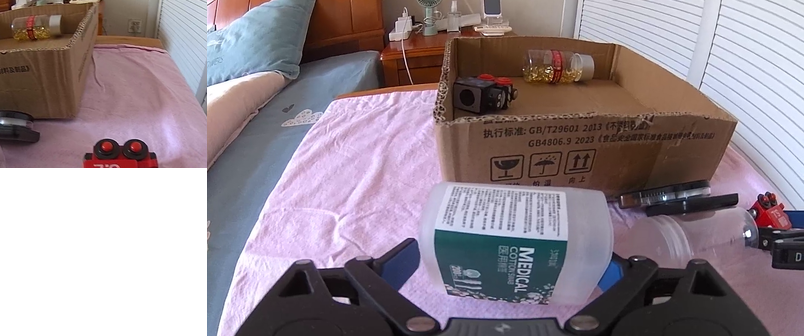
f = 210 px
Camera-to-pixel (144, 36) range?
roughly 1347 millimeters

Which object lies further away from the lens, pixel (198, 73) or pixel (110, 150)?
pixel (198, 73)

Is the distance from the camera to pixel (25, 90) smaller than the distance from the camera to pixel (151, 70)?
yes

